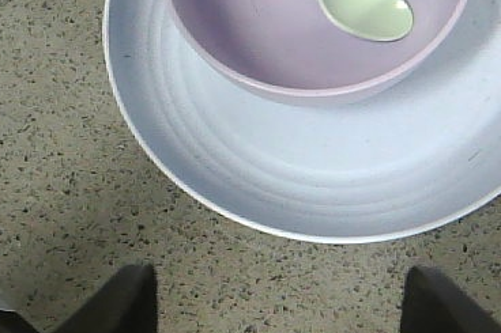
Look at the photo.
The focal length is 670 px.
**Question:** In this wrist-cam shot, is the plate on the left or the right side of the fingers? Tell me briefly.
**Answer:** Right for the plate.

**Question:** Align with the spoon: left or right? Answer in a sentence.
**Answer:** Pretty sure it's right.

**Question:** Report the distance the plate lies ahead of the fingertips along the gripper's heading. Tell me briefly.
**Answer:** 18.7 cm in the pointing direction.

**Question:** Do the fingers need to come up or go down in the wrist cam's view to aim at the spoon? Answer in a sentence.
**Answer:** Nudge it up.

